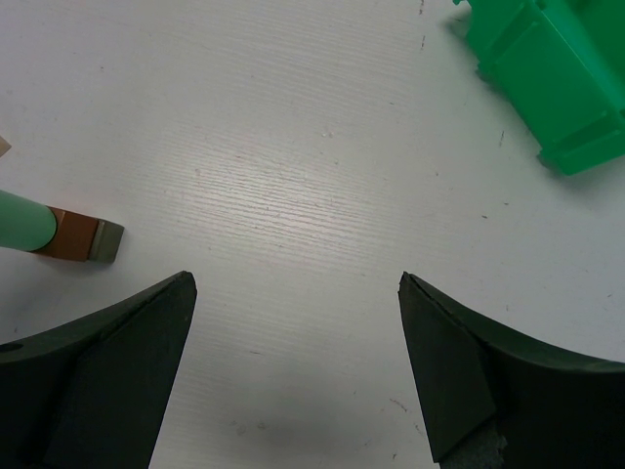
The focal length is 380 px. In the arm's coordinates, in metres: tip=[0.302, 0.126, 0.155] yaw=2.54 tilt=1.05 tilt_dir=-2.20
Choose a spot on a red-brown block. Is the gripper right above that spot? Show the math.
Red-brown block: pixel (68, 237)
Going straight down, the gripper lands at: (293, 291)
Gap right in the picture ≈ -0.140 m
Gap up in the picture ≈ 0.030 m
Picture right, in the arm's axes = (cos(yaw), sin(yaw)) = (cos(2.54), sin(2.54)) = (-0.824, 0.566)
Picture up, in the arm's axes = (-sin(yaw), cos(yaw)) = (-0.566, -0.824)
Move = gap right × picture right + gap up × picture up = -0.140 × (-0.824, 0.566) + 0.030 × (-0.566, -0.824) = (0.098, -0.104) m
New position = tip + move = (0.302, 0.126) + (0.098, -0.104) = (0.400, 0.022) m
Distance to move = √(0.098² + (-0.104)²) = 0.143 m
Lined up (within 0.02 m)? 0.143 ≥ 0.02, so no
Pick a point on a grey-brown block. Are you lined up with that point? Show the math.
Grey-brown block: pixel (108, 241)
Going straight down, the gripper lands at: (293, 291)
Gap right in the picture ≈ -0.130 m
Gap up in the picture ≈ 0.032 m
Picture right, in the arm's axes = (cos(yaw), sin(yaw)) = (cos(2.54), sin(2.54)) = (-0.824, 0.566)
Picture up, in the arm's axes = (-sin(yaw), cos(yaw)) = (-0.566, -0.824)
Move = gap right × picture right + gap up × picture up = -0.130 × (-0.824, 0.566) + 0.032 × (-0.566, -0.824) = (0.089, -0.100) m
New position = tip + move = (0.302, 0.126) + (0.089, -0.100) = (0.391, 0.026) m
Distance to move = √(0.089² + (-0.100)²) = 0.134 m
Lined up (within 0.02 m)? 0.134 ≥ 0.02, so no
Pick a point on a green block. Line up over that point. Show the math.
Green block: pixel (21, 223)
Going straight down, the gripper lands at: (293, 291)
Gap right in the picture ≈ -0.144 m
Gap up in the picture ≈ 0.031 m
Picture right, in the arm's axes = (cos(yaw), sin(yaw)) = (cos(2.54), sin(2.54)) = (-0.824, 0.566)
Picture up, in the arm's axes = (-sin(yaw), cos(yaw)) = (-0.566, -0.824)
Move = gap right × picture right + gap up × picture up = -0.144 × (-0.824, 0.566) + 0.031 × (-0.566, -0.824) = (0.101, -0.107) m
New position = tip + move = (0.302, 0.126) + (0.101, -0.107) = (0.403, 0.019) m
Distance to move = √(0.101² + (-0.107)²) = 0.147 m
Already lined up (within 0.02 m)? 0.147 ≥ 0.02, so no
